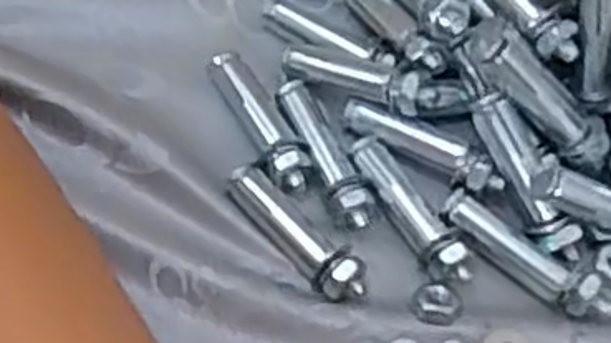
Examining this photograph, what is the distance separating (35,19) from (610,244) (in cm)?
20.3

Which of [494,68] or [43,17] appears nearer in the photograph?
[494,68]

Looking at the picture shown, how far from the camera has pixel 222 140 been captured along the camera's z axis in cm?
33.4

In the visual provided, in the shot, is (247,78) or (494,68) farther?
(247,78)

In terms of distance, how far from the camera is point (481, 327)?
0.309 metres

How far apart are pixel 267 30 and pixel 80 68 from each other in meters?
0.066

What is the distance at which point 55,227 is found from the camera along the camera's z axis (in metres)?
0.268

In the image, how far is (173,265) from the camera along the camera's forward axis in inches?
12.27

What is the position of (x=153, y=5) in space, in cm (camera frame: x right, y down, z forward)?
(-5.4, -5.9, 36.5)

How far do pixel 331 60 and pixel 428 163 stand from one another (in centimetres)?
4.7

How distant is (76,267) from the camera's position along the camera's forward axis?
0.847 feet

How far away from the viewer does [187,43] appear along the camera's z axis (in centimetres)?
35.6

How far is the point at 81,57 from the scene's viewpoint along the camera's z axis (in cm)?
35.1

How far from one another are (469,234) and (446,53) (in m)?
0.059

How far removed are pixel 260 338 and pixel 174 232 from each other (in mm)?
44

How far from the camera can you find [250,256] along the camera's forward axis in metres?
0.317

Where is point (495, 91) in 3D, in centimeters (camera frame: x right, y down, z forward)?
(5.7, -2.4, 32.0)

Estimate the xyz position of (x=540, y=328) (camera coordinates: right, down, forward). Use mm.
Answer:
(68, 46, 311)

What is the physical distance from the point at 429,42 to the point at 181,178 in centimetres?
9.0

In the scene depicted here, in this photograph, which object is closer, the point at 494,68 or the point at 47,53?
the point at 494,68

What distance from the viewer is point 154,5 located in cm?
36.6
